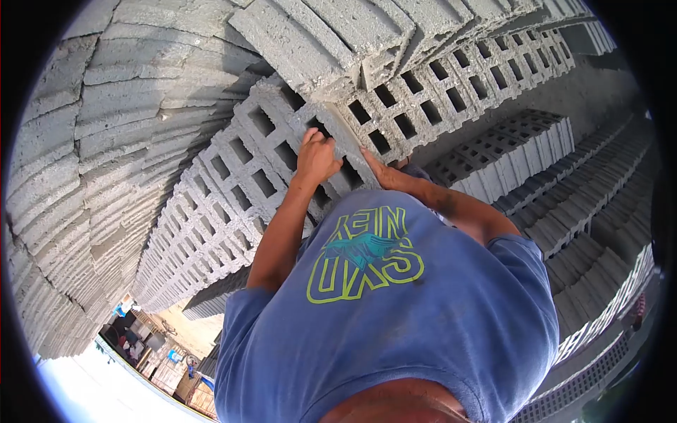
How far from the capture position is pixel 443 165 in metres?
1.05

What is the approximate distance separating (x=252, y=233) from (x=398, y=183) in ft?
1.49

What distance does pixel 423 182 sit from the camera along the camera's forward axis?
0.46 m

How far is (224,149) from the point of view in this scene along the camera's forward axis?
518 mm

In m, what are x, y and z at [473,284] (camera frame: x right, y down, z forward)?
(0.127, 0.057, 0.167)

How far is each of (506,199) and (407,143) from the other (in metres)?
0.87

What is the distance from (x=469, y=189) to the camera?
834 mm

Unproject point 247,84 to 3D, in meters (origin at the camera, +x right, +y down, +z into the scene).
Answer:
(-0.271, -0.421, 0.517)

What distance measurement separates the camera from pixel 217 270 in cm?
78.3

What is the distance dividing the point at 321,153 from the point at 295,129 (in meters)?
0.10

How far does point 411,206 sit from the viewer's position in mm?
365

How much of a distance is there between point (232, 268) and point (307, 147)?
0.56m

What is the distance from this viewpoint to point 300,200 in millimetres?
421

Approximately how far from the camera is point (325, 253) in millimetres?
261

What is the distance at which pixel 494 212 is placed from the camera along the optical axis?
1.050ft

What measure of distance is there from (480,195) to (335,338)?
98.1 cm

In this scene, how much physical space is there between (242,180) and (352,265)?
46.3 cm

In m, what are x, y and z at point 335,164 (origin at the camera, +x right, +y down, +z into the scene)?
(-0.003, -0.129, 0.461)
